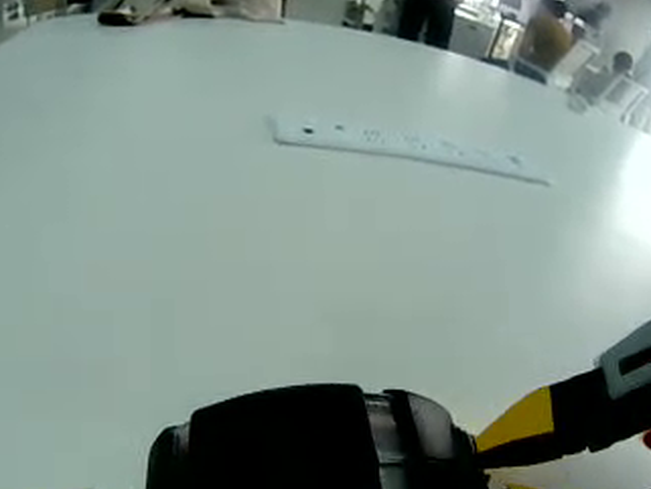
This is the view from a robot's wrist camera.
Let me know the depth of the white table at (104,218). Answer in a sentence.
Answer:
The z-distance from the camera to the white table at (104,218) is 23.4 cm.
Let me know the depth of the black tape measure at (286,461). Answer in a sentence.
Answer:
The z-distance from the camera to the black tape measure at (286,461) is 6.8 cm.
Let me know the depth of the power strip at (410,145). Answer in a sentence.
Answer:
The z-distance from the camera to the power strip at (410,145) is 40.1 cm.
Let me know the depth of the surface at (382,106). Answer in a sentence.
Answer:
The z-distance from the camera to the surface at (382,106) is 47.3 cm.
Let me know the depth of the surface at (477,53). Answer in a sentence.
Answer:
The z-distance from the camera to the surface at (477,53) is 307.6 cm.
